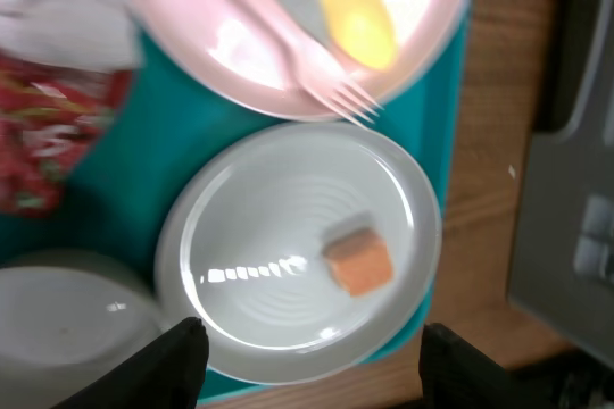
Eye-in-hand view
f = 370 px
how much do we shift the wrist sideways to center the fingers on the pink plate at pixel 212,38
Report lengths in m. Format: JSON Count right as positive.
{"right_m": -0.050}
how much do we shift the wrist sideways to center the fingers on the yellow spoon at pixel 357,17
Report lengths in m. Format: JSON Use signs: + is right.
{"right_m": 0.024}
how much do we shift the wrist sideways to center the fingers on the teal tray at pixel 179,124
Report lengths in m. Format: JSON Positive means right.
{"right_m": -0.073}
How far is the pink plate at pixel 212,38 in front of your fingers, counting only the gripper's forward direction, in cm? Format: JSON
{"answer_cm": 12.7}
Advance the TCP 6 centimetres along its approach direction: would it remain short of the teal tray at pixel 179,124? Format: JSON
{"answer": true}
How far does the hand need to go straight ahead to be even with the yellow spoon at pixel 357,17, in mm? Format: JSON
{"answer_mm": 154}
